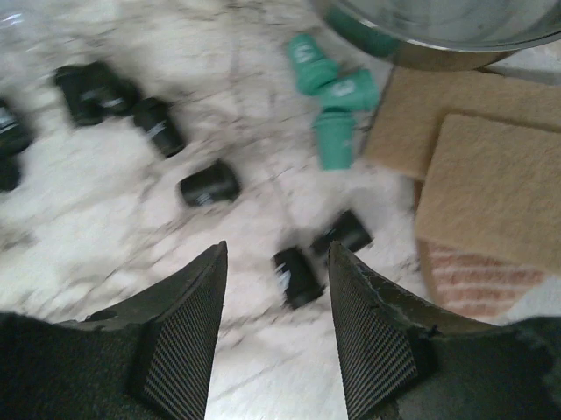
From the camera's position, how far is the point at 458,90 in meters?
0.274

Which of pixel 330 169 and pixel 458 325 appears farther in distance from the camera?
pixel 330 169

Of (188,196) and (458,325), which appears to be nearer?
(458,325)

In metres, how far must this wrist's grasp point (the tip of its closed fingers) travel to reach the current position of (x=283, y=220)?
0.139

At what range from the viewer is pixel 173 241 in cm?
28.8

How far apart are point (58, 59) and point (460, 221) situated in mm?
363

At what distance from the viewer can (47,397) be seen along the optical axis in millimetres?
42

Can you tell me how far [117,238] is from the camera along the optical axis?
28.9 cm

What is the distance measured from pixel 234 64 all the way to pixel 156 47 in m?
0.073

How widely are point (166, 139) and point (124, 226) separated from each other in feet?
0.275

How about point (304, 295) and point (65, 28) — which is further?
point (65, 28)

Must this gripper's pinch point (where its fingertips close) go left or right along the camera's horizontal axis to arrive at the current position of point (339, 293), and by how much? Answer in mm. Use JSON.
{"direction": "right", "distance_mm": 25}

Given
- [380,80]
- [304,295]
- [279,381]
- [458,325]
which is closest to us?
[458,325]

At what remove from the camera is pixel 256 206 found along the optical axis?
0.948 ft

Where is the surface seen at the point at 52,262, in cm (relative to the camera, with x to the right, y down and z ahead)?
(-19.5, 4.2, 28.9)

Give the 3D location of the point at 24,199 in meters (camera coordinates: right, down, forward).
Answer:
(-0.223, -0.011, 0.295)

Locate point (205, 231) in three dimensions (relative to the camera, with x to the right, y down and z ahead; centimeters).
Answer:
(-6.4, 1.6, 28.8)

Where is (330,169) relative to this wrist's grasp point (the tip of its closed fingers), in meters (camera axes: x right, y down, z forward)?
(0.043, -0.051, 0.120)

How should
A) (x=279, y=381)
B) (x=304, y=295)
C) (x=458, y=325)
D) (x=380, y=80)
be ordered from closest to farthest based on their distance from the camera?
1. (x=458, y=325)
2. (x=304, y=295)
3. (x=279, y=381)
4. (x=380, y=80)

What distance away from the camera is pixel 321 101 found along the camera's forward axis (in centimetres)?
27.3

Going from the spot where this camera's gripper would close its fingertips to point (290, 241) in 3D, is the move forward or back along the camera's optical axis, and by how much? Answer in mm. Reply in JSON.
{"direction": "forward", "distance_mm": 136}

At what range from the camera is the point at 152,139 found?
0.272 meters

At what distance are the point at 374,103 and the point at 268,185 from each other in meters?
0.114

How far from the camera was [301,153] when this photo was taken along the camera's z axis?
0.292 metres

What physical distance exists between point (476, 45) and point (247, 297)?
0.240 metres

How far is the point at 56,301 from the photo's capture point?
0.285 metres

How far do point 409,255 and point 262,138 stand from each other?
15.7cm
